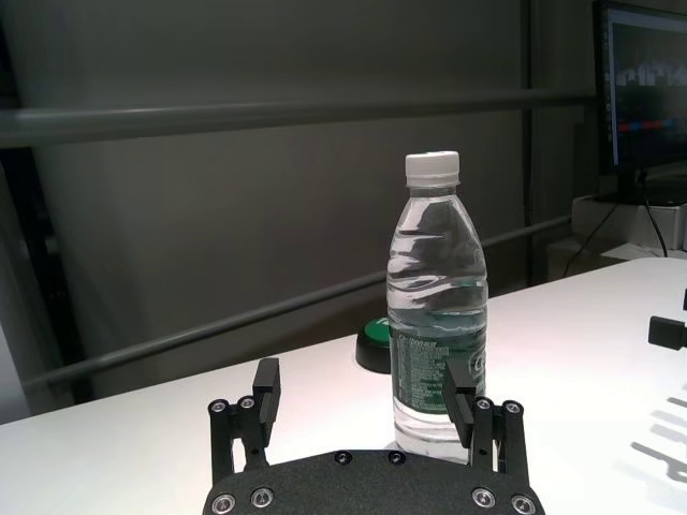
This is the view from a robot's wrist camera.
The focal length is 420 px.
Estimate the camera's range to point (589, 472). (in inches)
11.4 inches
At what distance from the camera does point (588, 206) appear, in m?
1.208 metres
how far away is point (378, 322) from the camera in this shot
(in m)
0.481 metres
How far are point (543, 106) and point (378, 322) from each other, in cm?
103.7 centimetres
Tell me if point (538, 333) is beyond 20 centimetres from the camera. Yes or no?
yes
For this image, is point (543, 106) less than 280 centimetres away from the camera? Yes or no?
yes
